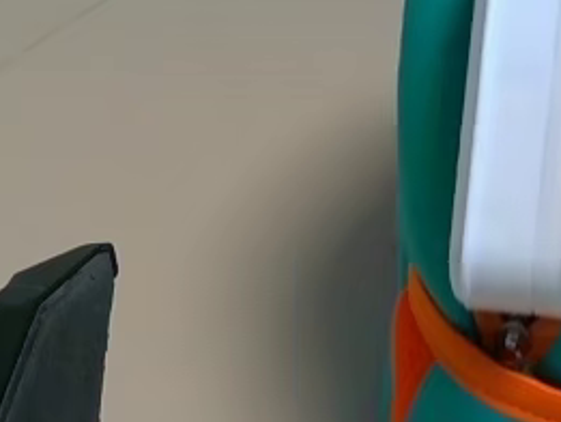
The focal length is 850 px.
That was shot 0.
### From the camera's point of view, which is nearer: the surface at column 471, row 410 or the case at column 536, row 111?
the case at column 536, row 111

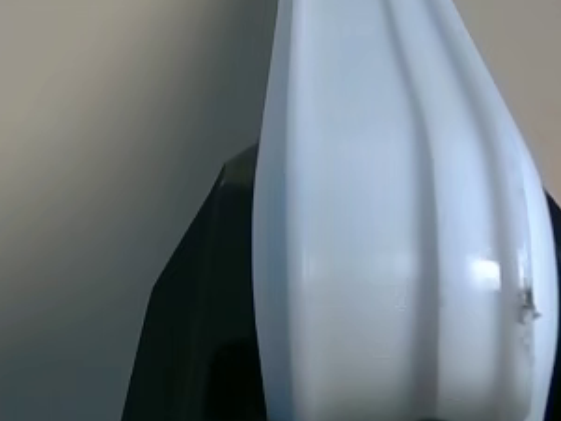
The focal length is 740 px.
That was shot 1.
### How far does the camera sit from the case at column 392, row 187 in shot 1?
approx. 0.081 metres

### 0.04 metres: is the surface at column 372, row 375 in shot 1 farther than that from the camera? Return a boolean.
true

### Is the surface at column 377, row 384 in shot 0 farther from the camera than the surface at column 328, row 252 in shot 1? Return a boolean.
true

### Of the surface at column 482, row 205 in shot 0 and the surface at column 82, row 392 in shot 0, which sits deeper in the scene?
the surface at column 482, row 205 in shot 0

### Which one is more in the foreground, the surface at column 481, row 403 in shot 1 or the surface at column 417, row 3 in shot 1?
the surface at column 481, row 403 in shot 1

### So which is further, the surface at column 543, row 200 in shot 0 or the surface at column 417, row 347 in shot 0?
the surface at column 417, row 347 in shot 0

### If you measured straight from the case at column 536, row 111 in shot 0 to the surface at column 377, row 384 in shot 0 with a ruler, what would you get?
approx. 0.191 metres

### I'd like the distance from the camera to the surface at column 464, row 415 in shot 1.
approx. 0.075 metres

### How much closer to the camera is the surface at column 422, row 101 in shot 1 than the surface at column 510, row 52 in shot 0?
0.094 metres

